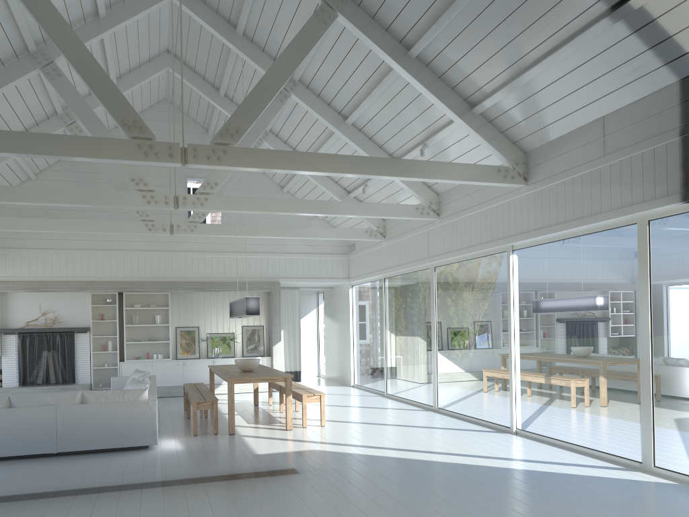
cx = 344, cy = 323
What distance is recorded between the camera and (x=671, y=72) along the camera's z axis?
5.06 metres

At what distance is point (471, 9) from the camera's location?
18.7 ft

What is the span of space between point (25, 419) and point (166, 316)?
6.50m

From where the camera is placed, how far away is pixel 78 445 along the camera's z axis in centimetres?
678

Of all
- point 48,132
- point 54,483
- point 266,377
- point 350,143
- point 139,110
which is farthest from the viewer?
point 139,110

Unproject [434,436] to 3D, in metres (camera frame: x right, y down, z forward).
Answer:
(1.15, 1.43, 7.52)

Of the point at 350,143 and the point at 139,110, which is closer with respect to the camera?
the point at 350,143

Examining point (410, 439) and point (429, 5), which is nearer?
point (429, 5)

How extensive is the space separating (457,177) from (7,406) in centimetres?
575

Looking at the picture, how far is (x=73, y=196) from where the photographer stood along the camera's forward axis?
7764mm

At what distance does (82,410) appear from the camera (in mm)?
6799

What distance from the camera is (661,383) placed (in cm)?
542

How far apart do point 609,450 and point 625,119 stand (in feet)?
10.7

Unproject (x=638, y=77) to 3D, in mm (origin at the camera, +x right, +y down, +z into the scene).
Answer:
(2627, -2199, 5293)

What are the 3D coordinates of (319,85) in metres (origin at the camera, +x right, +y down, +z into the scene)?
(-0.35, -3.43, 8.53)

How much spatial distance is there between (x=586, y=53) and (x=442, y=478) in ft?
13.4

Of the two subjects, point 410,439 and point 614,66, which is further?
point 410,439

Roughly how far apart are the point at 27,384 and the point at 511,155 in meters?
10.4

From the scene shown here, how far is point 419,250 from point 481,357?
8.45 ft

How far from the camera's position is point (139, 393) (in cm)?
708

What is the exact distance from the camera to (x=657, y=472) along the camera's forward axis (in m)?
5.46

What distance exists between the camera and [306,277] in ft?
44.2

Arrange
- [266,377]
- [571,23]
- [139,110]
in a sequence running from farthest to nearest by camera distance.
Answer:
[139,110] → [266,377] → [571,23]
